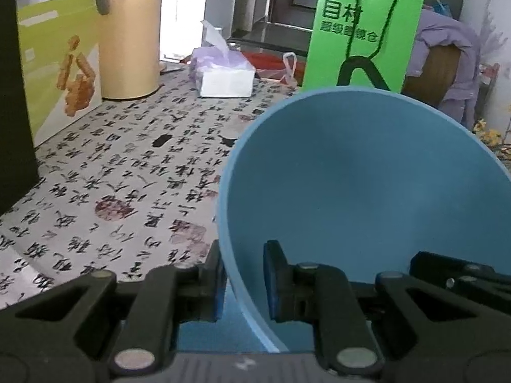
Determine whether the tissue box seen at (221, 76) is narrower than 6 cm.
no
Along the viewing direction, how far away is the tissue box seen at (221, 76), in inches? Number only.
28.6
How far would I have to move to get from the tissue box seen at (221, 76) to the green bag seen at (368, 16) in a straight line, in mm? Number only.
299
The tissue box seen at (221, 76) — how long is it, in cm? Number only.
12.8
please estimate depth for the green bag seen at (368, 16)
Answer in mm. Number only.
607
